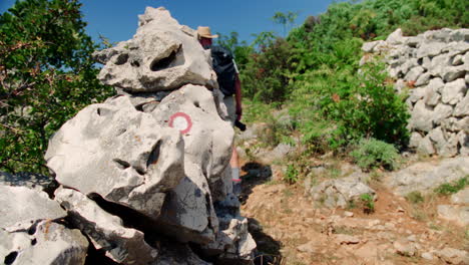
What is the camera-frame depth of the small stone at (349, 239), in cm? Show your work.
Edge pixels: (335, 238), (360, 240)
Real span parallel to the image plane ≈ 31.6 cm
Apparent span = √((360 - 335)² + (240 - 238)²) = 25 px
Focal length ≈ 330 px
Depth = focal length · real span / apparent span = 330 · 31.6 / 25 = 417.1 cm
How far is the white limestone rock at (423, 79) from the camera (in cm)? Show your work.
Edge pixels: (429, 72), (416, 86)
Real span parallel to the image plane ≈ 38.5 cm
Apparent span = √((429 - 416)² + (86 - 72)²) = 19 px
Depth = focal length · real span / apparent span = 330 · 38.5 / 19 = 668.7 cm
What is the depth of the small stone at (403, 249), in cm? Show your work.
Edge pixels: (393, 245), (416, 250)
Real span parallel to the image plane ≈ 27.5 cm
Apparent span = √((416 - 393)² + (250 - 245)²) = 24 px
Depth = focal length · real span / apparent span = 330 · 27.5 / 24 = 378.1 cm
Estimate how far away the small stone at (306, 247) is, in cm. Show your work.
Edge pixels: (296, 248), (314, 244)
Real span parallel to the image plane ≈ 21.6 cm
Apparent span = √((314 - 296)² + (248 - 244)²) = 18 px
Depth = focal length · real span / apparent span = 330 · 21.6 / 18 = 396.0 cm
